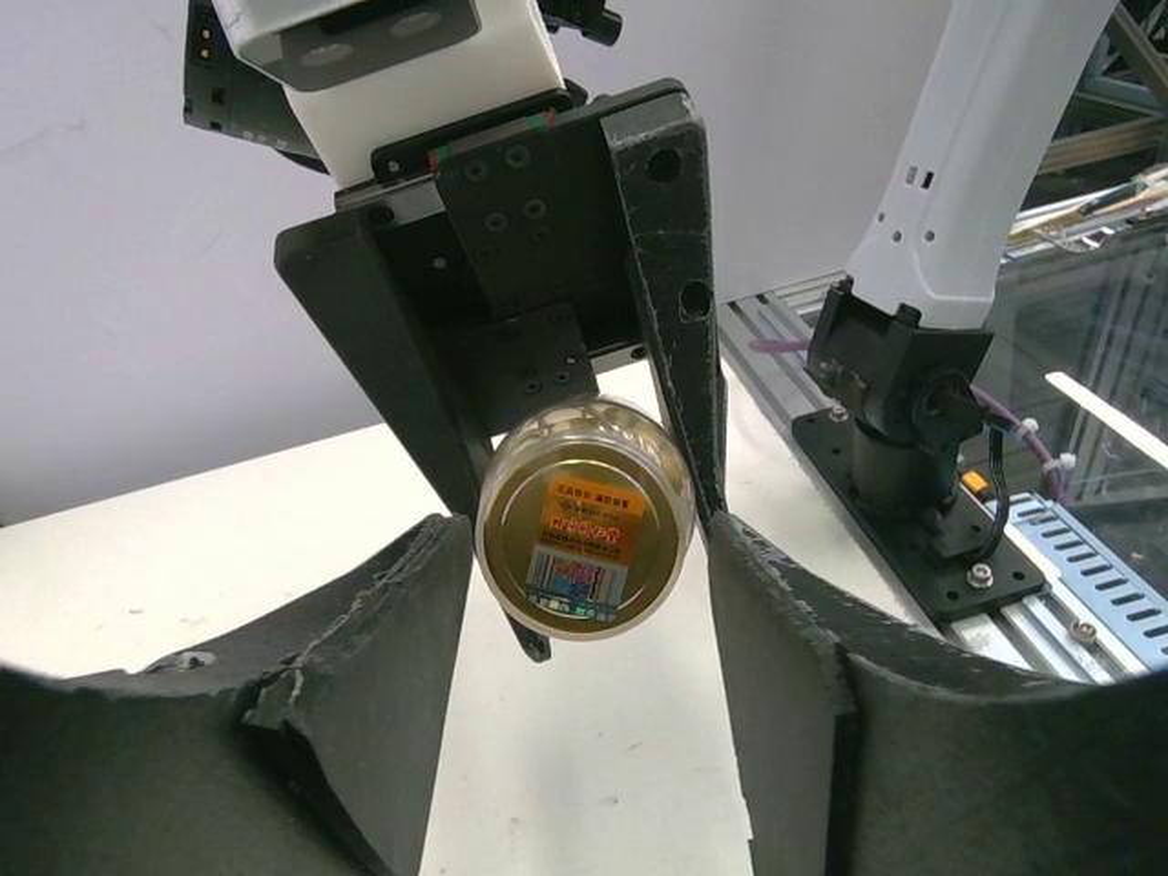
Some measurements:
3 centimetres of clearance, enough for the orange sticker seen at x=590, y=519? Yes.
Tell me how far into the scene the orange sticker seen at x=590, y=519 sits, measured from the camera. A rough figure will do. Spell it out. Thirteen centimetres.
